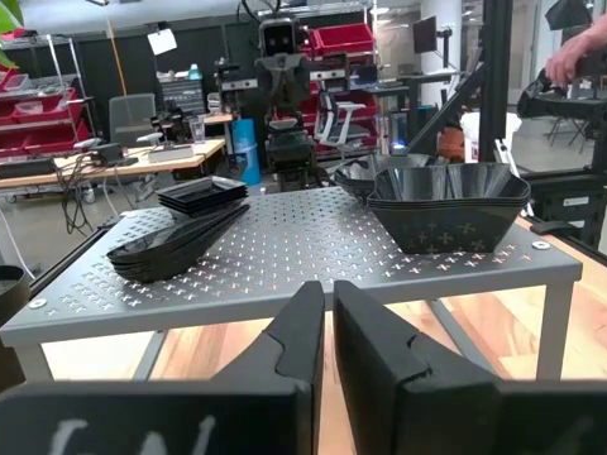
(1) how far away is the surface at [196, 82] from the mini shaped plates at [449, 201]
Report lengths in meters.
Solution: 4.936 meters
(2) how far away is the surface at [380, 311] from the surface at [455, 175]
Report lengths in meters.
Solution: 0.231 meters
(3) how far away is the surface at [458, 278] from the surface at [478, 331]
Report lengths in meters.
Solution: 0.208 meters
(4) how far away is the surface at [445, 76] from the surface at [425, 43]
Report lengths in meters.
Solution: 0.634 meters
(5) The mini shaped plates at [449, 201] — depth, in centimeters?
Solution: 22.7 centimeters
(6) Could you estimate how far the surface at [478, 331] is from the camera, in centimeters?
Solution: 40.0 centimeters
